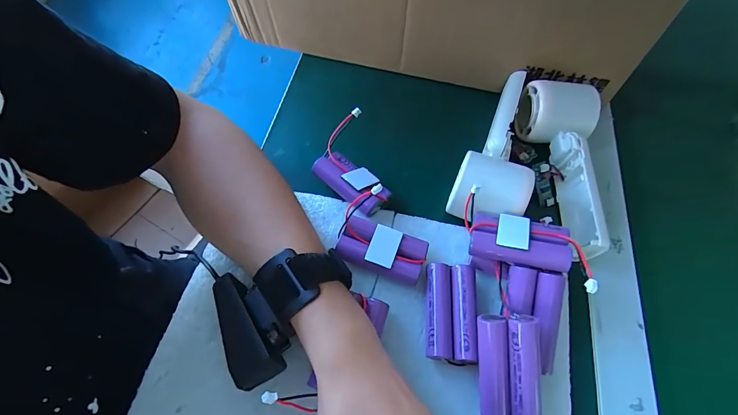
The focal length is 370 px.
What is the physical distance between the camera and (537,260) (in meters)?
0.250

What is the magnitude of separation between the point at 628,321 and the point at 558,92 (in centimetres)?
20.0

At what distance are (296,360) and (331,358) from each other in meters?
0.068

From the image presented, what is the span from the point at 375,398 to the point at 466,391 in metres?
0.097

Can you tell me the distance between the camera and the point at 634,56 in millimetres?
324

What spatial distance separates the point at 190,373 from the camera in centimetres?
24.4

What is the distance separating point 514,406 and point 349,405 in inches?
4.38

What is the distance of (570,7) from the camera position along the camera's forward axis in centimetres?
31.0

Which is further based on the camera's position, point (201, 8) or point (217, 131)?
point (201, 8)

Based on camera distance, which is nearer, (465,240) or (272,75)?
(465,240)

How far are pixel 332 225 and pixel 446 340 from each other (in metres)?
0.122

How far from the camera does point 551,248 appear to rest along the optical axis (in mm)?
250

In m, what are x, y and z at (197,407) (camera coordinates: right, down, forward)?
(-0.111, 0.129, 0.236)

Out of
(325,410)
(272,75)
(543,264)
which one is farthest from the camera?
(272,75)

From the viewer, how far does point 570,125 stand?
0.328m

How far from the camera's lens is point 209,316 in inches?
10.39

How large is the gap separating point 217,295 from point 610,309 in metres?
0.293

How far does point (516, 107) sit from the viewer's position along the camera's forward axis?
1.059ft

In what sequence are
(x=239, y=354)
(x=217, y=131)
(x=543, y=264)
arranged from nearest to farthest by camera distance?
(x=239, y=354) < (x=543, y=264) < (x=217, y=131)

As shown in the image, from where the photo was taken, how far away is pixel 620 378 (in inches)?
10.30

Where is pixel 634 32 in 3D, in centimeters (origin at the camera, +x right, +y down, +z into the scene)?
(22.2, -14.6, 30.6)

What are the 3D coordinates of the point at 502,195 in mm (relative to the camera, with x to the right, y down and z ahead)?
(101, -9, 274)

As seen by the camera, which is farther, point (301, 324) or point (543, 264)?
point (543, 264)
